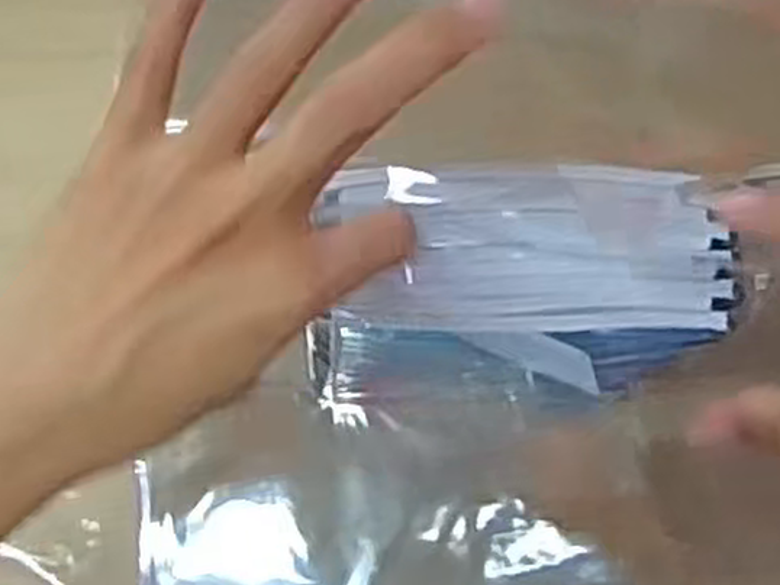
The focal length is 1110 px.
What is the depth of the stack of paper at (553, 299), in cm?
41.5
